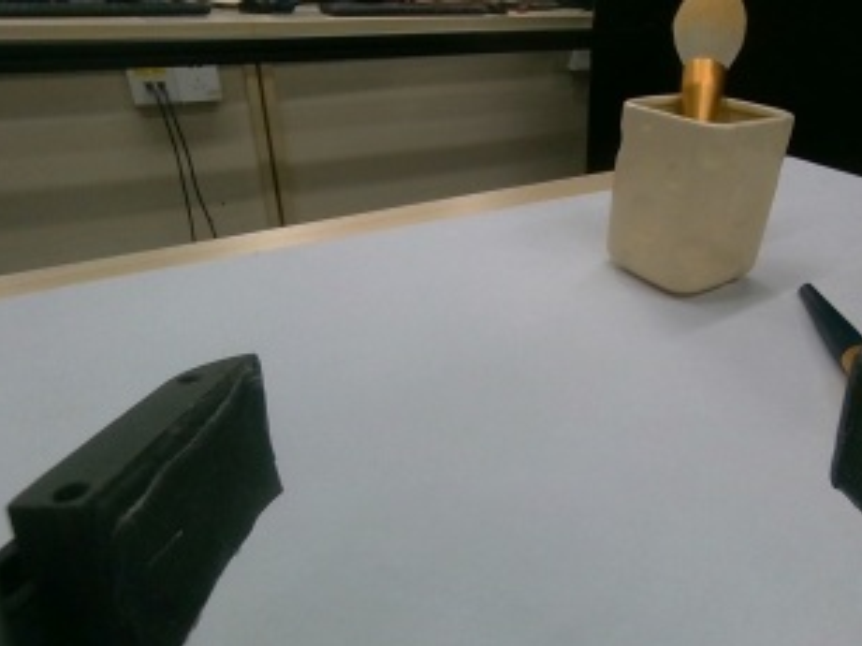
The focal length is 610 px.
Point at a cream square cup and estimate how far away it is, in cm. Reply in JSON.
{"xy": [694, 167], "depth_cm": 34.2}
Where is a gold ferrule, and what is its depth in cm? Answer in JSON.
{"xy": [703, 74], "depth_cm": 38.5}
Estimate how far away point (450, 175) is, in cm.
174.4
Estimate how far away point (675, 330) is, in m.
0.35
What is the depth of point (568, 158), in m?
1.96
